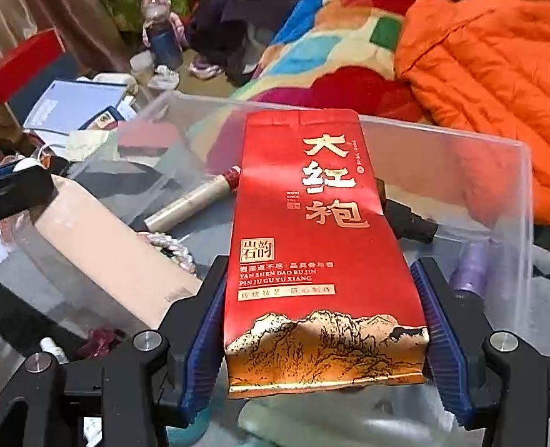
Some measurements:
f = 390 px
Work out which of pixel 239,301 and pixel 13,287 is closer to the camera.
pixel 239,301

I want to know how far the red tea pouch seen at 316,251 is from the camera. A rough figure will do.
11 cm

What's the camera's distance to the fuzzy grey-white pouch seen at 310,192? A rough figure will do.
The camera can't see the fuzzy grey-white pouch from here.

How far does the camera sit from pixel 345,332? A rough figure will do.
9 cm

